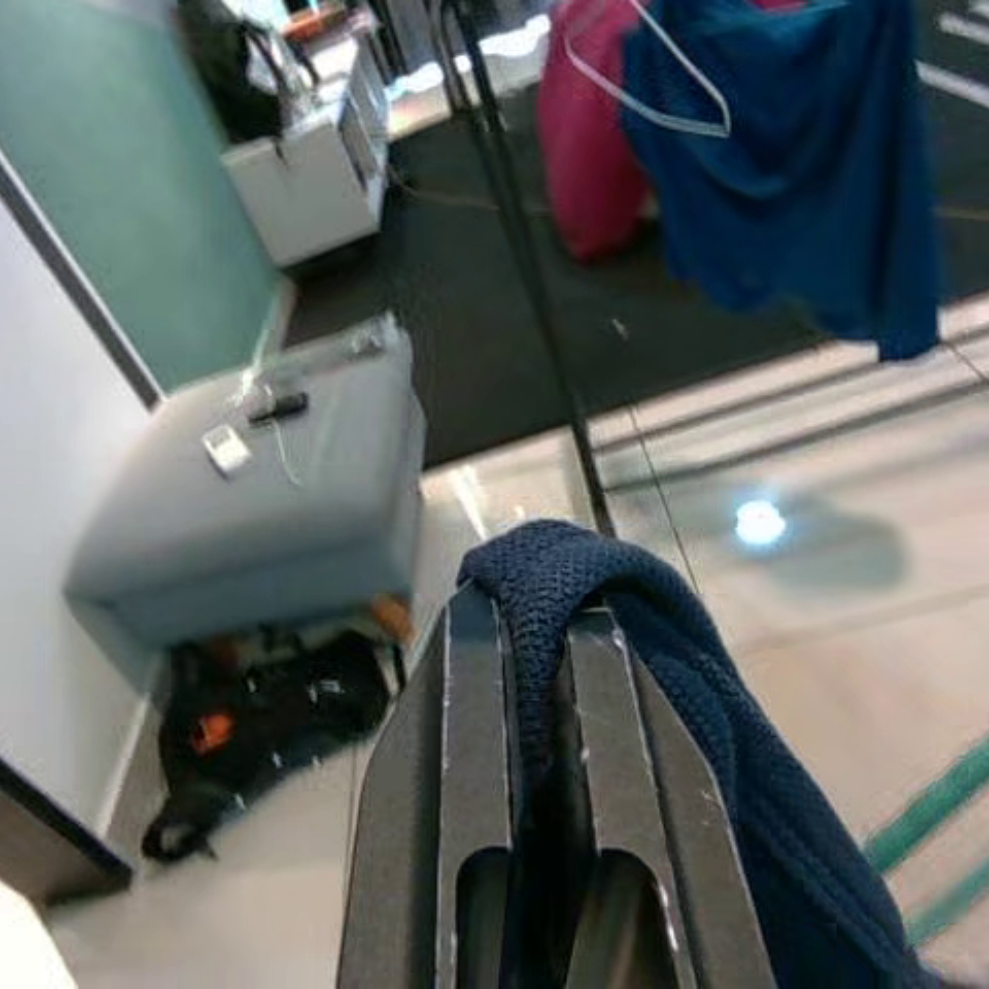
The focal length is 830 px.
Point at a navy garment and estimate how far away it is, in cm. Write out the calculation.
Pixel: (804, 207)
Edge pixels: (652, 180), (930, 180)
Span in the image = 930 - 652 = 278 px
Physical span ≈ 34.0 cm
Depth = focal length · physical span / span in the image = 830 · 34.0 / 278 = 101.5 cm
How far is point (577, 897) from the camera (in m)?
0.066
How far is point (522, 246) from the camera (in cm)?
104.6
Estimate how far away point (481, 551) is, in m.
0.103
